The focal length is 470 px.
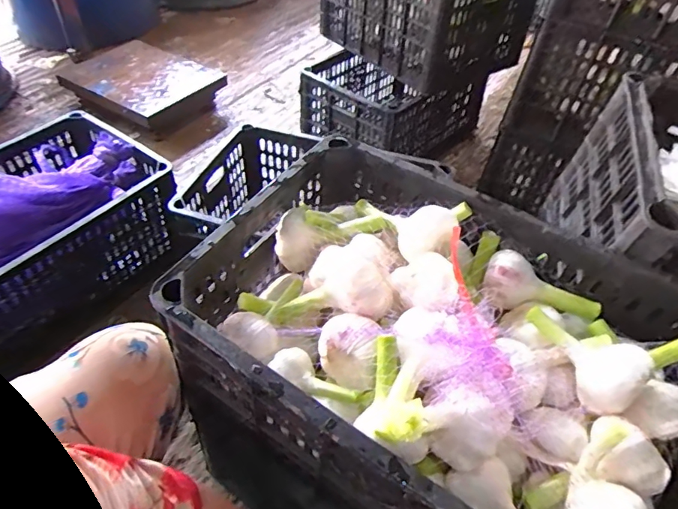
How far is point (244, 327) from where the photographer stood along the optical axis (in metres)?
0.409

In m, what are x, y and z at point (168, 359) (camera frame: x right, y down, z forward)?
(-0.173, 0.107, 0.468)

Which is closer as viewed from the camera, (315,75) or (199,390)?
(199,390)

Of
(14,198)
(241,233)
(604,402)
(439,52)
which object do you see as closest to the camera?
(604,402)

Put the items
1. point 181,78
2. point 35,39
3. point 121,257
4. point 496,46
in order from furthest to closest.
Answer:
point 35,39 → point 181,78 → point 496,46 → point 121,257

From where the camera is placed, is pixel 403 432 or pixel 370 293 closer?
pixel 403 432

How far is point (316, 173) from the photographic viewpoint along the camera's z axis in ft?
1.756

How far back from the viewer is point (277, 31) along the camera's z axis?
1.772 metres

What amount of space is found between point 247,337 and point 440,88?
877mm

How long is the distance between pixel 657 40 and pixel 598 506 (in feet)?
2.509

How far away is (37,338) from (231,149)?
0.480 meters

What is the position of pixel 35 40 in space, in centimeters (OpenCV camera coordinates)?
(-113.0, -79.7, 167.9)

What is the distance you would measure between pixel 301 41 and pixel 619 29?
3.784 feet

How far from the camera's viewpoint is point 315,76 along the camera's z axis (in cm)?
114.3

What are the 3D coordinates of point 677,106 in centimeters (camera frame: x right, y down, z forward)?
(39.4, -17.3, 59.0)

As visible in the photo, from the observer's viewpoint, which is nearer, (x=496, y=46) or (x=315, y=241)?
(x=315, y=241)

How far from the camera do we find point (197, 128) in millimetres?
1273

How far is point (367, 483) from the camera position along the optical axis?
1.271ft

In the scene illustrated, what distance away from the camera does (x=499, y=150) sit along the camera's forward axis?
1052mm

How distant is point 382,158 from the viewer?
1.734 feet

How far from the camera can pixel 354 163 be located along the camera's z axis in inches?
21.41

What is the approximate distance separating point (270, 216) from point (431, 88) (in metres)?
0.706

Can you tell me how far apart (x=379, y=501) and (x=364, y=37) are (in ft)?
3.447
